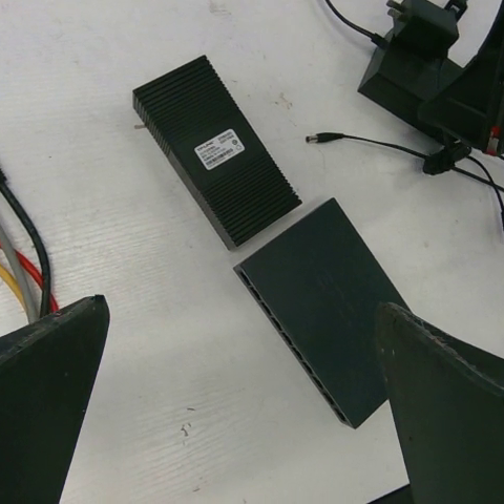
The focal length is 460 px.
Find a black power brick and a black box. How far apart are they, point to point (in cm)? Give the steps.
Black power brick: pixel (187, 109), depth ≈ 34.8 cm
Black box: pixel (317, 282), depth ≈ 36.0 cm
Gap across the image ≈ 16.7 cm
Depth gap = 36.0 - 34.8 = 1.2 cm
Total distance = √(gap across the image² + depth gap²) = √(16.7² + 1.2²) = 16.7 cm
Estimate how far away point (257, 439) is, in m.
0.356
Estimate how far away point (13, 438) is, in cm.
9.5
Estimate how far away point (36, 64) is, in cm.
34.4
